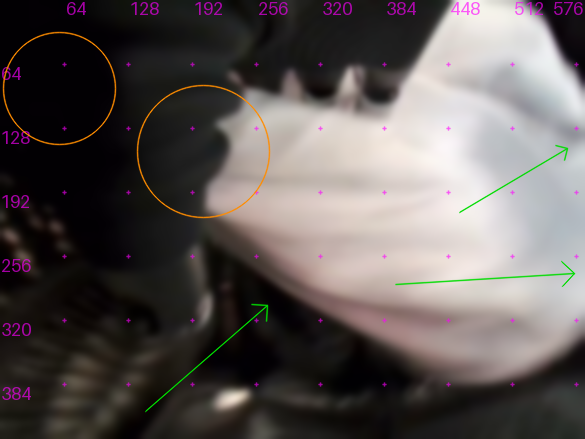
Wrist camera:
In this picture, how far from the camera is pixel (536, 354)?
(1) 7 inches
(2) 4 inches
(2)
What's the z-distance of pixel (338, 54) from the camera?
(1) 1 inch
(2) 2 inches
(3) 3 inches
(3)
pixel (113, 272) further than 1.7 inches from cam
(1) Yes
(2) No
(1)
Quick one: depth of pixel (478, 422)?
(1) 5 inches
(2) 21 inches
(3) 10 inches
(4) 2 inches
(1)
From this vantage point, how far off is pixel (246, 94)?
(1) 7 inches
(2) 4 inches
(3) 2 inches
(2)
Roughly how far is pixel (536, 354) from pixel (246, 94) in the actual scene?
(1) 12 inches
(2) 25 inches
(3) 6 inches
(3)
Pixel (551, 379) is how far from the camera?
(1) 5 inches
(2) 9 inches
(1)
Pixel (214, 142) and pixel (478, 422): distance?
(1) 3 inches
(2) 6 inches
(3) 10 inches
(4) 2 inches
(2)
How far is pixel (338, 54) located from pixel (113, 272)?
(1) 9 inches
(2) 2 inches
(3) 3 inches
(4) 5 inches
(3)
